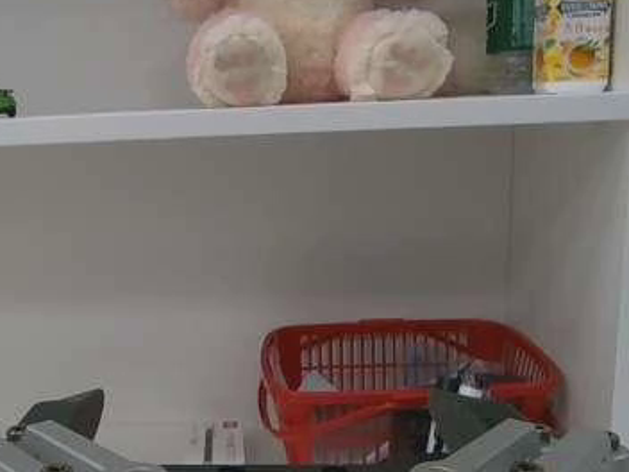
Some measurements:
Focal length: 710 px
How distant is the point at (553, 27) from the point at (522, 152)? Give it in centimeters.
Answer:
21.1 cm
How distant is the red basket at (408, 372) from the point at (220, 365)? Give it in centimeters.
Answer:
19.9 cm
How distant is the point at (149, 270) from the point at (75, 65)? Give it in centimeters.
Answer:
22.5 cm
